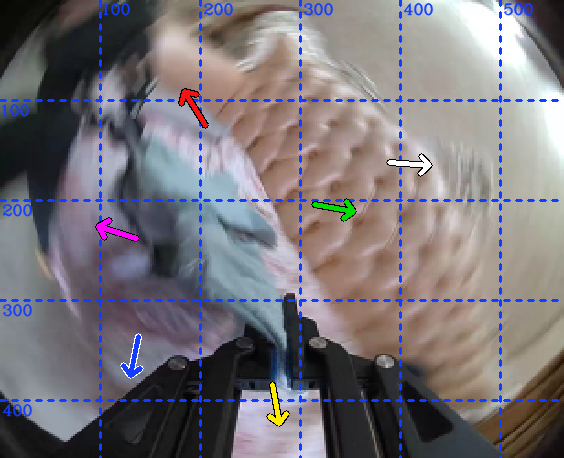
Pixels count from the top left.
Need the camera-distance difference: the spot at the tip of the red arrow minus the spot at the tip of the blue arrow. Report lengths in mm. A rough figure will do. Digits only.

417

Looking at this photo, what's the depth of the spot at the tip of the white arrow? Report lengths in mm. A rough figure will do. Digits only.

615

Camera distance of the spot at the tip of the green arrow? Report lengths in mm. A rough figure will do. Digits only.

674

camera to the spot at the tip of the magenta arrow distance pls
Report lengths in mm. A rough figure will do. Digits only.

220

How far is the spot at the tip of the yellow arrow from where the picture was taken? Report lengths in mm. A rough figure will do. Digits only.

243

